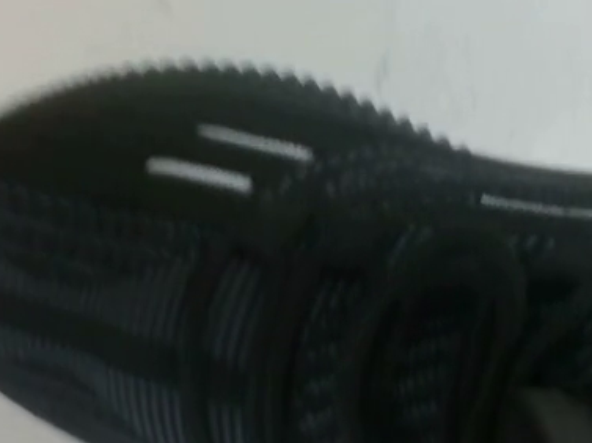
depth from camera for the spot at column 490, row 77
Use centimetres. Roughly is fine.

~29 centimetres

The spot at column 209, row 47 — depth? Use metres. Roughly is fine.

~0.30 metres

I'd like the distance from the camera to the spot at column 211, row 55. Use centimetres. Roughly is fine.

~30 centimetres

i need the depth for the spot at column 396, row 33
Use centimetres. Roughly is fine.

~29 centimetres

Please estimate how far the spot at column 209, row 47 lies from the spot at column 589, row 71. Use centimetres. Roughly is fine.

~11 centimetres

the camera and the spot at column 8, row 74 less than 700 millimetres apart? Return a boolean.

True

